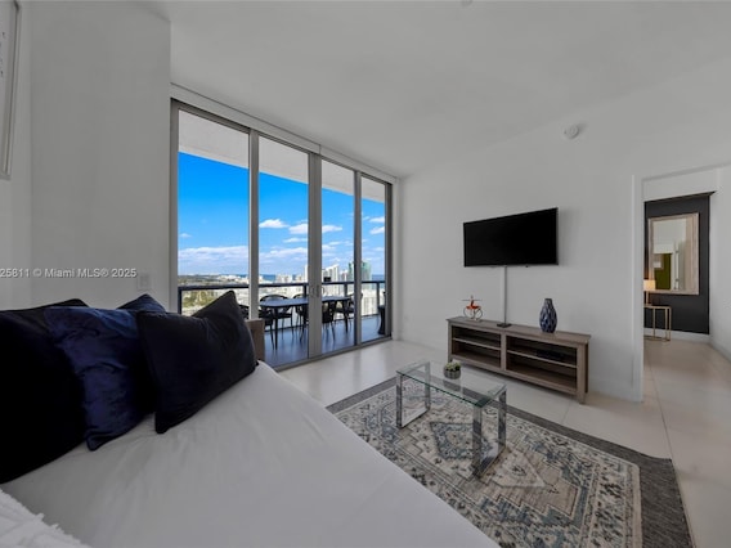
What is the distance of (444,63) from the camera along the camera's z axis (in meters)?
2.15

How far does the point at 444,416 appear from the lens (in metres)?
2.12

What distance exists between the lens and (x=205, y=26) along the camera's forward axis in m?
1.96

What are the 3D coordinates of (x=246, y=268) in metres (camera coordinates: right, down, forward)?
(-1.26, -0.06, 3.13)

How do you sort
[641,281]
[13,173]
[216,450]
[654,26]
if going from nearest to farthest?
[216,450], [13,173], [654,26], [641,281]

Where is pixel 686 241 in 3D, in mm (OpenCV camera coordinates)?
(5014, -509, 4044)

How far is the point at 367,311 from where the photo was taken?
17.9 feet

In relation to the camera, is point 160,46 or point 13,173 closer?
point 13,173

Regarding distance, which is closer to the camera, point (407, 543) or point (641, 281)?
point (407, 543)

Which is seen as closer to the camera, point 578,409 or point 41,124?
point 41,124

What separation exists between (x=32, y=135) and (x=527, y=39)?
9.69 feet

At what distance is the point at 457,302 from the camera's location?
3.78 m

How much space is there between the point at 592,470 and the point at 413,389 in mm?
1365

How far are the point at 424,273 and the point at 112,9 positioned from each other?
12.4 feet

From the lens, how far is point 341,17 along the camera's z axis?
1.83 meters

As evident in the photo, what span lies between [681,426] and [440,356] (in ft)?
7.22

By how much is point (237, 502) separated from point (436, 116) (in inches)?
127

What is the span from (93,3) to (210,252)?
6.19 feet

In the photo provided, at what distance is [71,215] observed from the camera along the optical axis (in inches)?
65.0

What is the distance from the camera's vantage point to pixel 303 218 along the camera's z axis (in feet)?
11.7

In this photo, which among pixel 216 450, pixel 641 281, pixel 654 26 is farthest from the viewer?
pixel 641 281

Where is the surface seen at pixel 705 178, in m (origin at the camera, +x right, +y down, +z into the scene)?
(4.90, -1.37, 3.71)

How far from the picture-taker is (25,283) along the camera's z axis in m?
1.47
